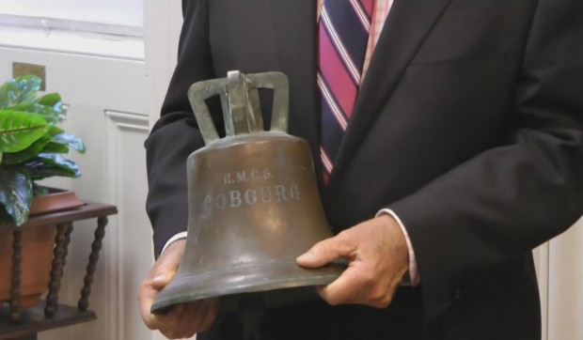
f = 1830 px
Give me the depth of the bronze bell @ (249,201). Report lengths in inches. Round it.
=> 85 inches, roughly.
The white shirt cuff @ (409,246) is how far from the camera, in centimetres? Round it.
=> 220 centimetres, roughly.
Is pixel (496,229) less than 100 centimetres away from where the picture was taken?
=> No
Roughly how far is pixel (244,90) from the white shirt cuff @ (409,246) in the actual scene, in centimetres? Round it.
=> Straight line: 27 centimetres.
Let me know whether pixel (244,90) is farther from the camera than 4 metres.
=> No
